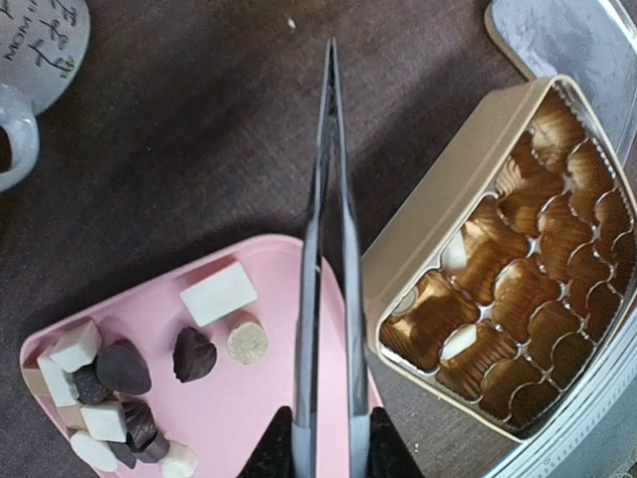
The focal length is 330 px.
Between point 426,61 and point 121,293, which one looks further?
point 426,61

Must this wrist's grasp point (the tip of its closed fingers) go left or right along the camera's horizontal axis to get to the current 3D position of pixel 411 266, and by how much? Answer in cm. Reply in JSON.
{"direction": "right", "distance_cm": 3.5}

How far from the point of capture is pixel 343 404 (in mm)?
207

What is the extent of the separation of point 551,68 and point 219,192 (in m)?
0.248

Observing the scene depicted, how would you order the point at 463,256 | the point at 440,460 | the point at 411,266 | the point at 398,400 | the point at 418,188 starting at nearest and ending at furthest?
the point at 411,266, the point at 463,256, the point at 418,188, the point at 398,400, the point at 440,460

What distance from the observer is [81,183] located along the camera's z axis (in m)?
0.149

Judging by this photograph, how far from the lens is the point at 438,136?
0.184 metres

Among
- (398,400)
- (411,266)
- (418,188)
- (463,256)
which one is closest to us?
(411,266)

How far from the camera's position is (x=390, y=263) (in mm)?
156

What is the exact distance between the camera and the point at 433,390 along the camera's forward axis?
0.502 feet

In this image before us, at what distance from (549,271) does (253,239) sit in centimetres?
17.0

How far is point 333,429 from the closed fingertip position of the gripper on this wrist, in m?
0.139

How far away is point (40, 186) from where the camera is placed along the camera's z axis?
143mm

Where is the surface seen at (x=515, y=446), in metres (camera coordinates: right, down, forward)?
(0.196, 0.207, 0.270)

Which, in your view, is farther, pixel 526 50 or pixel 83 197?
pixel 526 50

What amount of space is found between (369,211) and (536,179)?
98mm

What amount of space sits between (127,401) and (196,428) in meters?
0.050

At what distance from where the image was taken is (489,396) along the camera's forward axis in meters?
0.180

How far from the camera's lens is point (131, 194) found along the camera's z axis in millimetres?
158

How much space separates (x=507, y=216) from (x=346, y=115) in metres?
0.105

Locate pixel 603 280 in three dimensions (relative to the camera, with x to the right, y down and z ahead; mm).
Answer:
(188, 22, 174)

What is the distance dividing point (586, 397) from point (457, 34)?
0.396m

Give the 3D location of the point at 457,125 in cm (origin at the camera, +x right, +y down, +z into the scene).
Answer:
(8.0, -7.5, 18.5)

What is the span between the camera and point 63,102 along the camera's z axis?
13.7 centimetres

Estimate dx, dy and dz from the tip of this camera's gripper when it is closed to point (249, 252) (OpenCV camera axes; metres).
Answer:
(-0.041, -0.051, 0.077)

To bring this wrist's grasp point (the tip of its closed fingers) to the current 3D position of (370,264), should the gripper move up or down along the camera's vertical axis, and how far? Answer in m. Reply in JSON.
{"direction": "up", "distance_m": 0.045}

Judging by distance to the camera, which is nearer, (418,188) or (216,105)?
(216,105)
